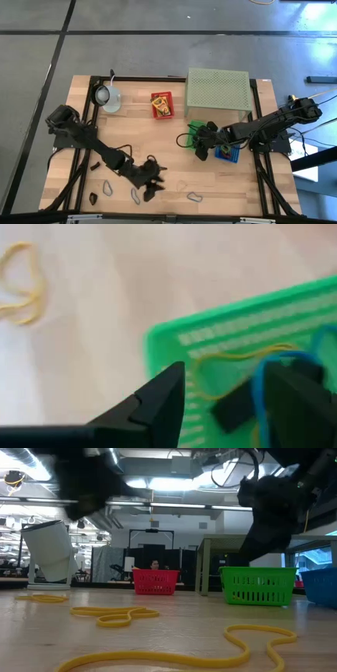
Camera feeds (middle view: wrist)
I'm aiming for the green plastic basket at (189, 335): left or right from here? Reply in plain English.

In this image, the green plastic basket at (189, 335) sits on the gripper's left.

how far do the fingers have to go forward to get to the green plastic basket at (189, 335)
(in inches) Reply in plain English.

In the pointing direction, the distance still to close between the jaws and the green plastic basket at (189, 335) is 1.7 inches.

